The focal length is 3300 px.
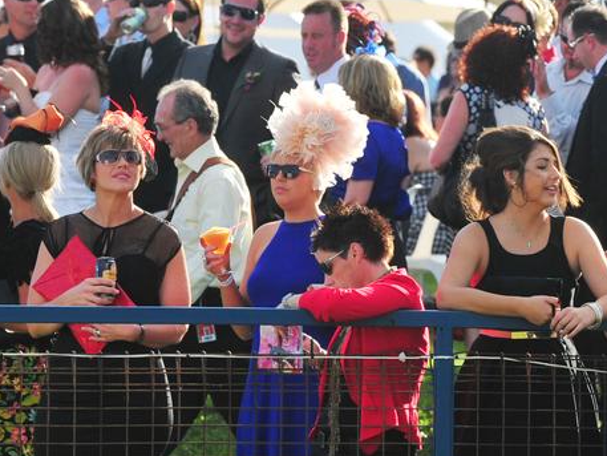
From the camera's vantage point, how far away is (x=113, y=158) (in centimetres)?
1228

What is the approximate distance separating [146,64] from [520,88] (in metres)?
3.76

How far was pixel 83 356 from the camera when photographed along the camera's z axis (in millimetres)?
10726

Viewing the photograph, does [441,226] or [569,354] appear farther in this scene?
[441,226]

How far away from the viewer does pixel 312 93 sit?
517 inches

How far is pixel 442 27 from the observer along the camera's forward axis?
60.5 m

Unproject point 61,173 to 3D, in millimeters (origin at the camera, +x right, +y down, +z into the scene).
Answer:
(-1280, -288, 17483)

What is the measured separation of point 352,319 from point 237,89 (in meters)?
7.54

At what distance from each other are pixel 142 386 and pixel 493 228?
1.38m

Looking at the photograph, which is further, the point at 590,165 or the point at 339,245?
the point at 590,165

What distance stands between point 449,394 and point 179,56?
9.09m

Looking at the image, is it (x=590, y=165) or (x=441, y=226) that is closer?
(x=590, y=165)

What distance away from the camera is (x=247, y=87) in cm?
1804

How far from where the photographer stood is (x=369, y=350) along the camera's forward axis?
11.2 metres

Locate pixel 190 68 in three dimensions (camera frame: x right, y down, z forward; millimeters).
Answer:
(-646, -911, 18879)

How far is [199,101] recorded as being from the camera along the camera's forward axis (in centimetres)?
1494

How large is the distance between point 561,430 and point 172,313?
155cm

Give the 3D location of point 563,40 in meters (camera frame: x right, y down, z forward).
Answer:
(1.56, -1.12, 19.82)

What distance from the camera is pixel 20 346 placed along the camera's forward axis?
42.2 ft

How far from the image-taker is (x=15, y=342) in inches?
507

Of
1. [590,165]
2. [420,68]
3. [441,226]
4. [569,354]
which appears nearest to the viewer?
[569,354]

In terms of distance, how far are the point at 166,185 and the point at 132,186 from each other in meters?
5.95

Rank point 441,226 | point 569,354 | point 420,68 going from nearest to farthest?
point 569,354
point 441,226
point 420,68
